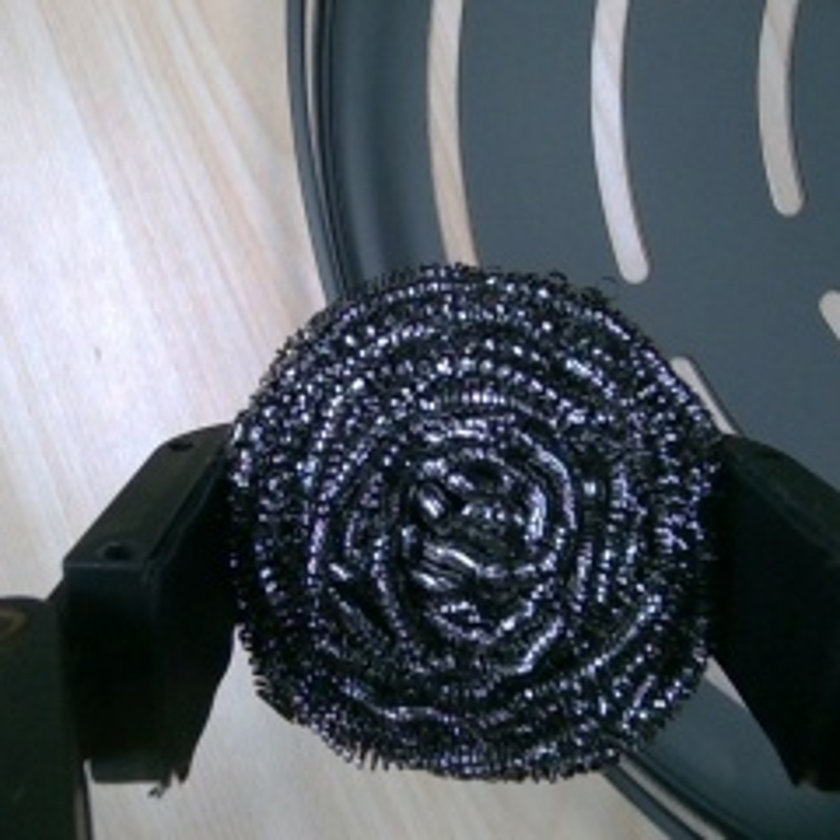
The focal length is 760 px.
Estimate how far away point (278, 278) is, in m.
0.193
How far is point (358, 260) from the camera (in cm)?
18.8
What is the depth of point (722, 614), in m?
0.087
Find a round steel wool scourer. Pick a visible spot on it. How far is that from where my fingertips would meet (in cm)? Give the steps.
Where the fingertips would meet: at (447, 463), depth ≈ 11.2 cm
Round steel wool scourer: at (474, 456), depth ≈ 8.0 cm
Forward = object depth - fingertip depth = 8.0 - 11.2 = -3.2 cm
Right of the fingertips ≈ 0.0 cm
Down from the fingertips ≈ -0.3 cm
Straight-line distance = √(forward² + right² + down²) = √((-3.2)² + 0.0² + (-0.3)²) = 3.2 cm
